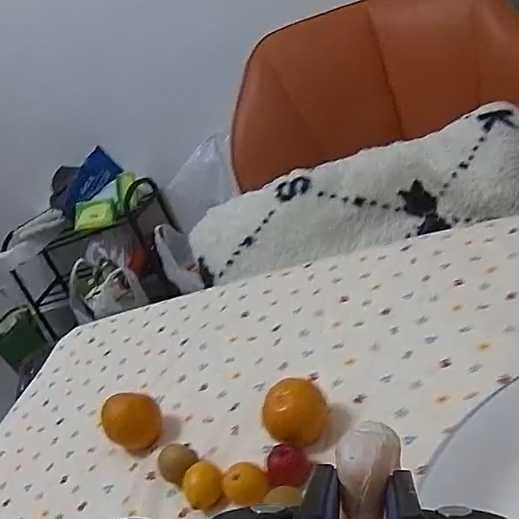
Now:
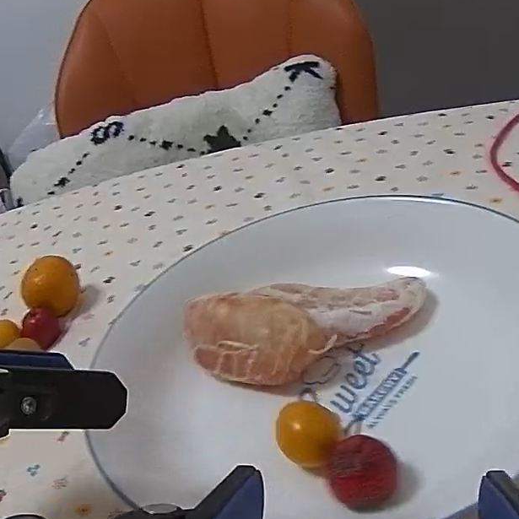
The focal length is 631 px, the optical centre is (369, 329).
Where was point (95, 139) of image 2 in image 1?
[281, 195]
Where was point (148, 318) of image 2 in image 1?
[450, 483]
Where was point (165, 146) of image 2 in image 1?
[358, 203]
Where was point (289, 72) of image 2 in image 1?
[483, 121]
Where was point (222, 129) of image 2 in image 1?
[416, 184]
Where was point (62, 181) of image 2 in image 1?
[247, 241]
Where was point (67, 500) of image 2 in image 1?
out of view
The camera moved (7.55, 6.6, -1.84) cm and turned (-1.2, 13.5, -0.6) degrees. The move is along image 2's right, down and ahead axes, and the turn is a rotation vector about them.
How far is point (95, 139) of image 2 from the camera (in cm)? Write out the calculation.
In image 1: (281, 195)
Lens distortion: too large to triangulate
Depth: about 78.3 cm
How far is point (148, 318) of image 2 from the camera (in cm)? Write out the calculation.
In image 1: (450, 483)
Lens distortion: too large to triangulate
Depth: about 28.6 cm
